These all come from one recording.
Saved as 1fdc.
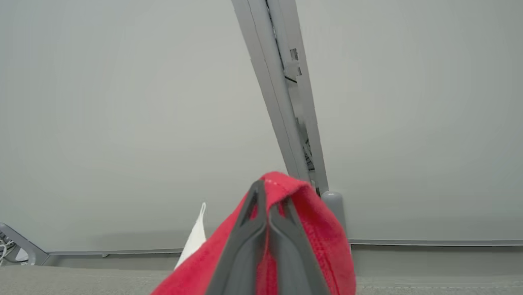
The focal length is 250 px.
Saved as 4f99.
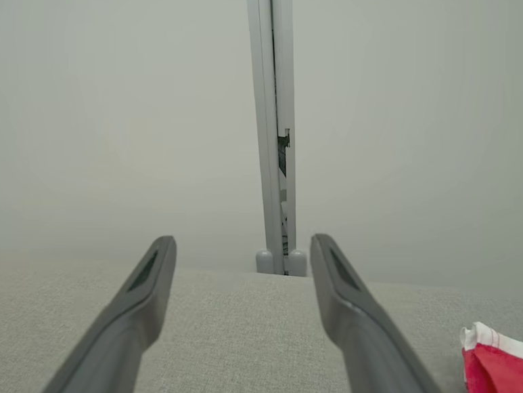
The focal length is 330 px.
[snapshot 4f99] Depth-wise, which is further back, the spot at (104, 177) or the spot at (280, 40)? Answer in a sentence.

The spot at (104, 177) is farther.

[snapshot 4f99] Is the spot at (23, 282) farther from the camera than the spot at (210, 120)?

No.

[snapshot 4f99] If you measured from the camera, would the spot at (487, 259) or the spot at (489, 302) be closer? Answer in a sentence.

It looks like the spot at (489, 302) is nearer.

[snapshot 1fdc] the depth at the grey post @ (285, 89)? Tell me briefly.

Looks like 0.345 metres.

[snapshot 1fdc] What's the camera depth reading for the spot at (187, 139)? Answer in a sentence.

I'd say 0.418 metres.

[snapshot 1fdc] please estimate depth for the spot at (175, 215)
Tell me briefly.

Roughly 0.556 metres.

